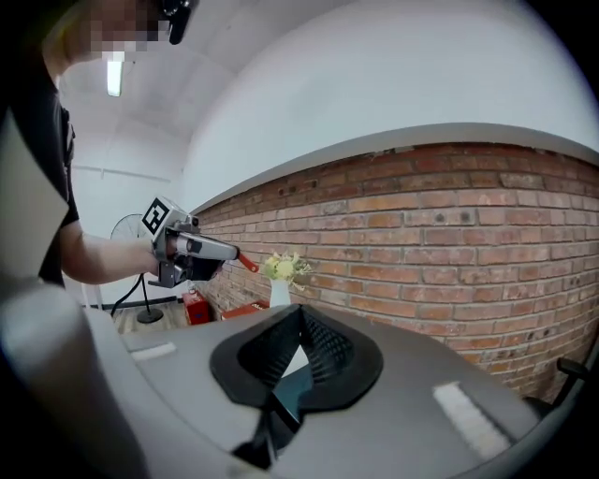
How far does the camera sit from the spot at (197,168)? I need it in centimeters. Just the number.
133.2
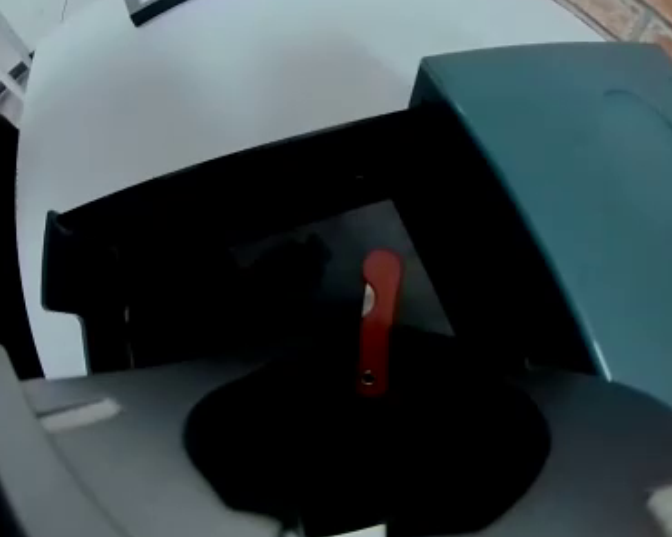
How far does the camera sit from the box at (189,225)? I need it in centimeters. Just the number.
12.7
